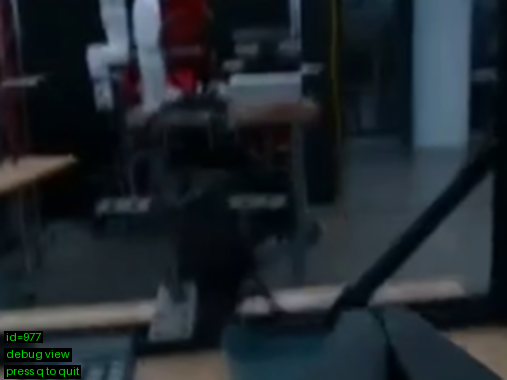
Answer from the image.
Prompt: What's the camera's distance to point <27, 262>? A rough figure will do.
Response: 3.4 m.

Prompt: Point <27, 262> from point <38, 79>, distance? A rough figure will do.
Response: 1.0 m.

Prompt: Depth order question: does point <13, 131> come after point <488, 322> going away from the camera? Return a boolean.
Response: True

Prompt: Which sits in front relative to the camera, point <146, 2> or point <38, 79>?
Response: Point <146, 2>.

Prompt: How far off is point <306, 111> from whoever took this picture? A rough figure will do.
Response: 2.7 m.

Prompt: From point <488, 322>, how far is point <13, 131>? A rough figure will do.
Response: 2.9 m.

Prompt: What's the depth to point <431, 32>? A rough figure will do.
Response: 4.6 m.

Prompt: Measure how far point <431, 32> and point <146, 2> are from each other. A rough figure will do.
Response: 2.6 m.

